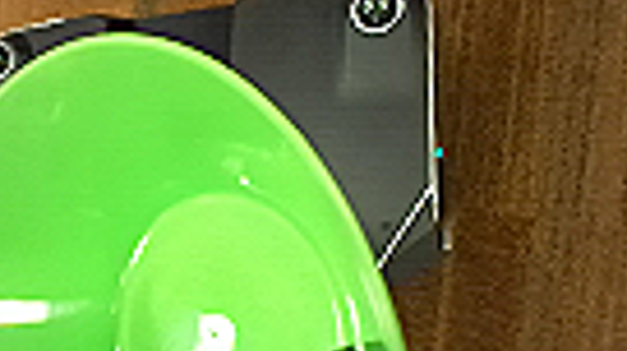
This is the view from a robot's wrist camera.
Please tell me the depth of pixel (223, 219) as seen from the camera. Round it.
Approx. 7 inches.

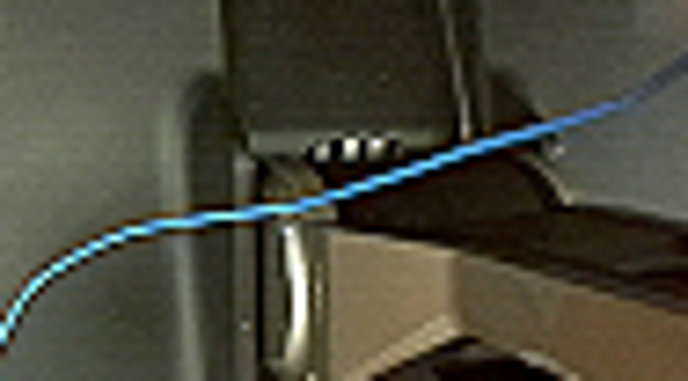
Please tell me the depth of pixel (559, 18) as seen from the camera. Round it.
Approx. 20 inches.

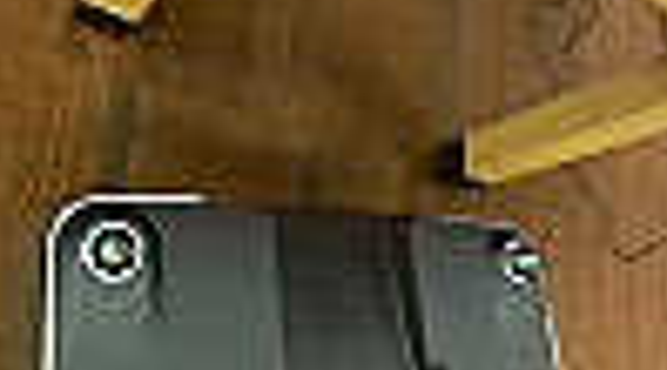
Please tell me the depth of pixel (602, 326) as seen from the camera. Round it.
Approx. 56 inches.

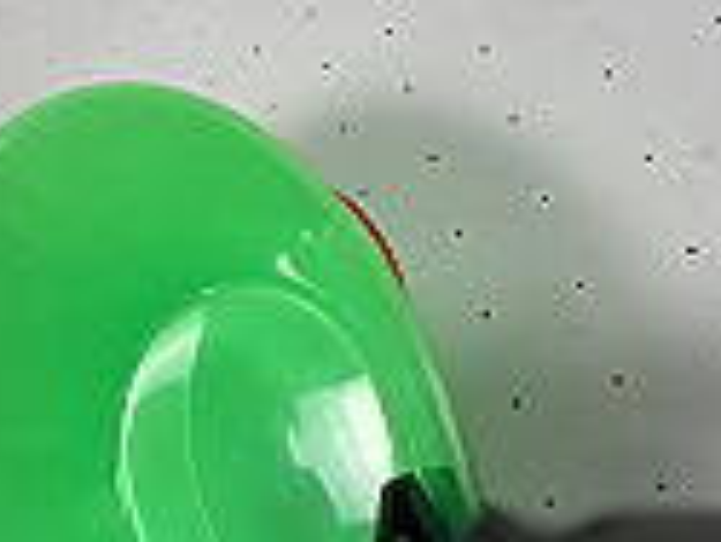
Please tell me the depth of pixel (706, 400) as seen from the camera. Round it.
Approx. 5 inches.

